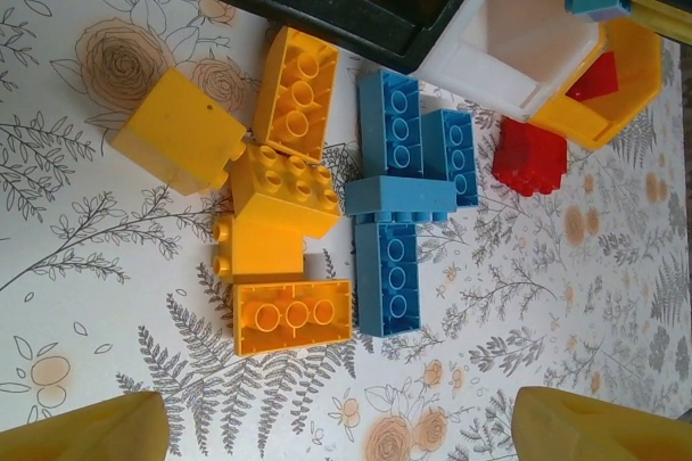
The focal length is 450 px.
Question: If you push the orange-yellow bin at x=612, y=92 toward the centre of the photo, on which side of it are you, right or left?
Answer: Right.

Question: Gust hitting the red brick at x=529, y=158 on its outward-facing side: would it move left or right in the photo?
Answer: Left.

